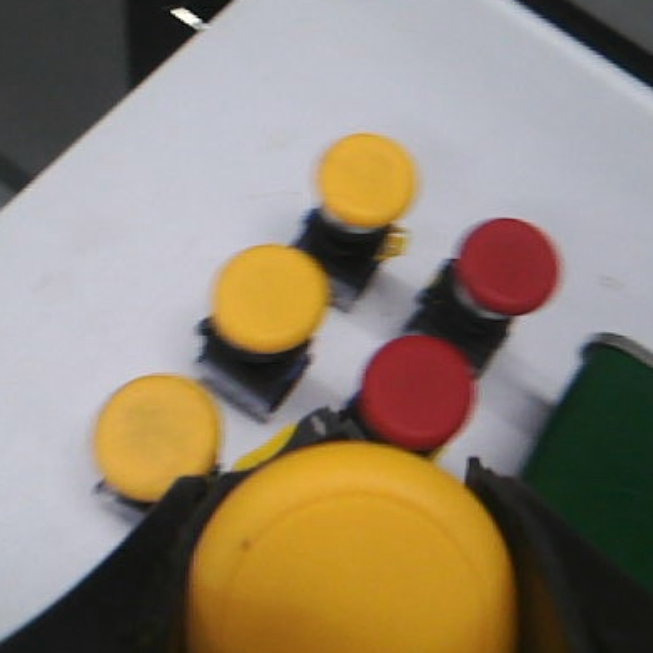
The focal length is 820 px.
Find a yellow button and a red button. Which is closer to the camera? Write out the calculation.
Yellow button: pixel (351, 608), depth ≈ 9.3 cm
Red button: pixel (508, 261), depth ≈ 28.5 cm
Depths: 9.3 < 28.5
Answer: yellow button
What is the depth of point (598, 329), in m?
0.367
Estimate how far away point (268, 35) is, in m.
0.402
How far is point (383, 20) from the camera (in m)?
0.418
